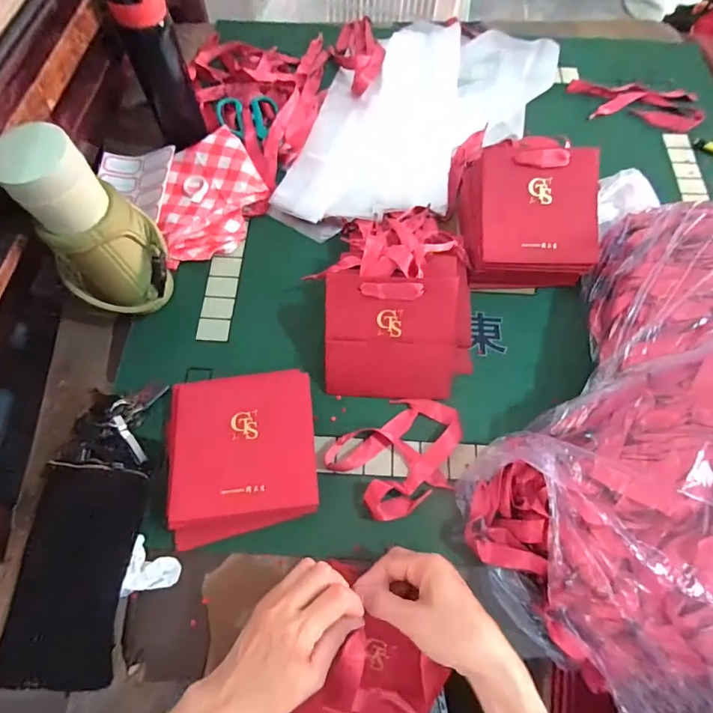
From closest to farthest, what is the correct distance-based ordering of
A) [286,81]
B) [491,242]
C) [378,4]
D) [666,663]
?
[666,663] → [491,242] → [286,81] → [378,4]

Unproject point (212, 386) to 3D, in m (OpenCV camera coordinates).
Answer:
(-0.154, 0.032, 0.489)

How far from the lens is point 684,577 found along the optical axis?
35.6 centimetres

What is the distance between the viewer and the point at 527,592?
440mm

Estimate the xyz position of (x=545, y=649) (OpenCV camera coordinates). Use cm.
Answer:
(17.7, 27.5, 42.9)

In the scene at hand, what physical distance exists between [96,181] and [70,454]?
283mm

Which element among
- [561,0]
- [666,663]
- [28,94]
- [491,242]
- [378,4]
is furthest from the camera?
[561,0]

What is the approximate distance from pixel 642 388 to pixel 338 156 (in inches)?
19.58

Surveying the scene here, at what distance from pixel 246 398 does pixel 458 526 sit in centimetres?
26.0

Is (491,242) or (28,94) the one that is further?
(491,242)

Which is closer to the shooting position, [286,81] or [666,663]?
[666,663]

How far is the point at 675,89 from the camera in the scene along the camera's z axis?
0.740m

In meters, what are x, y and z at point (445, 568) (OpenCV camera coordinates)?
(0.071, 0.169, 0.366)

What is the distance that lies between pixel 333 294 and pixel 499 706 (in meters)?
0.377

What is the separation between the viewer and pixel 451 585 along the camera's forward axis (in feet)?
1.166

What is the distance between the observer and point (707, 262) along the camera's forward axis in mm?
464

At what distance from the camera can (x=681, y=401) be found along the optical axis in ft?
1.397

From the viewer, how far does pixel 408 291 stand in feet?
1.573

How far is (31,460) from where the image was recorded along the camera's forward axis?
0.497 metres

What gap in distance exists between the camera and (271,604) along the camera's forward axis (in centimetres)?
34.5

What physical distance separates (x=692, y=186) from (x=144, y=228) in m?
0.755

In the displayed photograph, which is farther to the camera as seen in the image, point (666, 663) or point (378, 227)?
point (378, 227)

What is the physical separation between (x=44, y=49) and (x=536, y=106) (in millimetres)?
649
